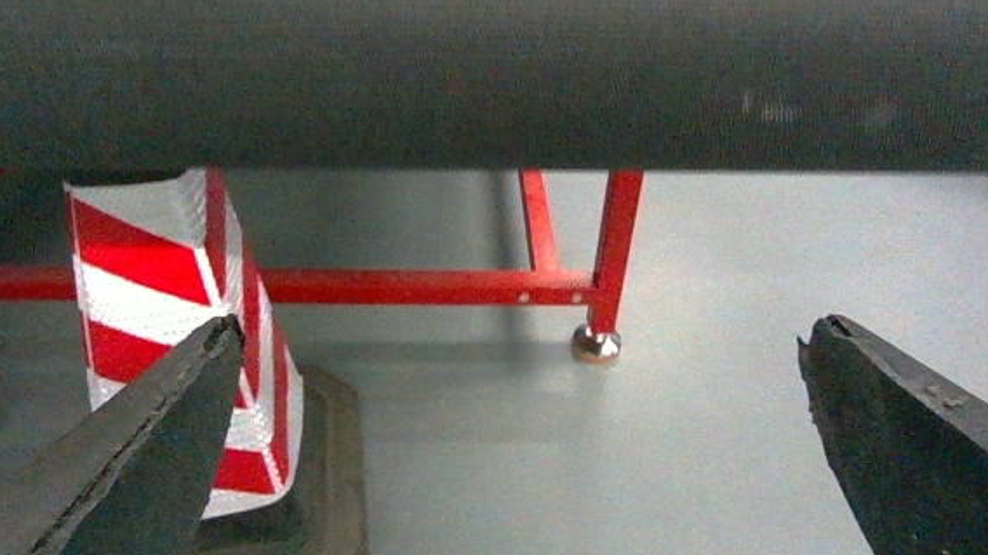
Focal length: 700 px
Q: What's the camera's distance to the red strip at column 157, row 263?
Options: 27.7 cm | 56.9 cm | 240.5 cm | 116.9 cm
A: 56.9 cm
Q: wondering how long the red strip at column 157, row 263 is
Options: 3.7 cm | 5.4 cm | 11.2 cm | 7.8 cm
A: 11.2 cm
